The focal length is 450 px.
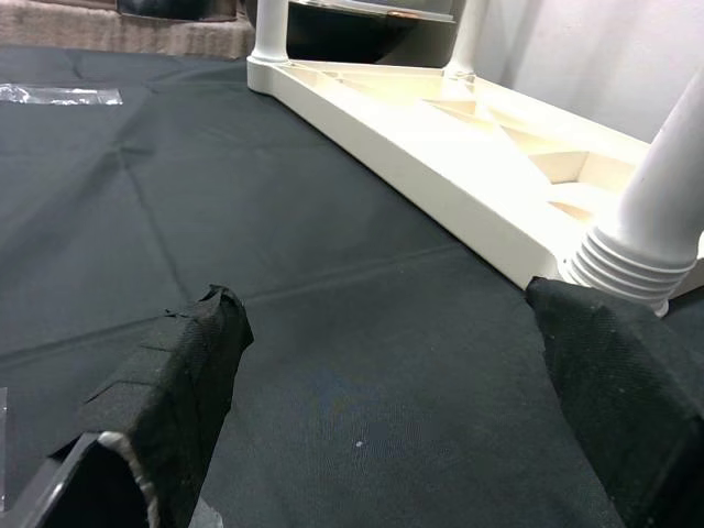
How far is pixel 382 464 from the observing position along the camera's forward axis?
163 millimetres

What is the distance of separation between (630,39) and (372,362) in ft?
2.31

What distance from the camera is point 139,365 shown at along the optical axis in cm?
6.6

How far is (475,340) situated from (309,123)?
0.34 metres

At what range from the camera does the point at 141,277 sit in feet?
0.74

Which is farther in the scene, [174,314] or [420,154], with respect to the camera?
[420,154]

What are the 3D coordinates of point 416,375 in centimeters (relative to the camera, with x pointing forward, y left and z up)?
(20.3, -2.8, -5.0)

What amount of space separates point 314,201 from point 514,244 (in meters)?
0.14

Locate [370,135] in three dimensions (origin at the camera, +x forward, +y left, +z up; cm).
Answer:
(39.7, -1.4, 11.5)

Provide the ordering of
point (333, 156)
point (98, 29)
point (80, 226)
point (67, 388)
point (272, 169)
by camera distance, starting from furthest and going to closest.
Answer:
point (98, 29)
point (333, 156)
point (272, 169)
point (80, 226)
point (67, 388)

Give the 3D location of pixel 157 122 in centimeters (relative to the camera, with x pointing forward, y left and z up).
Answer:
(40.6, 17.9, 13.1)

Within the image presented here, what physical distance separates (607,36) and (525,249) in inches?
23.23

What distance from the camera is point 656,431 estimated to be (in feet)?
0.21

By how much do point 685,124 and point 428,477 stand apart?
7.08 inches

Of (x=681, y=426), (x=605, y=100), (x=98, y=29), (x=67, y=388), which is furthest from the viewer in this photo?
(x=98, y=29)

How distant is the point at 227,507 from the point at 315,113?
1.328 ft

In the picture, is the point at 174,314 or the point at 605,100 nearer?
the point at 174,314

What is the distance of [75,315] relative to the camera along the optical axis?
0.20m

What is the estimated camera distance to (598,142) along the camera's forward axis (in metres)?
0.52

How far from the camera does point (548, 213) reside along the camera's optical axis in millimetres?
301

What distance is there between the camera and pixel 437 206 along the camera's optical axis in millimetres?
338

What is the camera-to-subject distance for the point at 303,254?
0.884ft
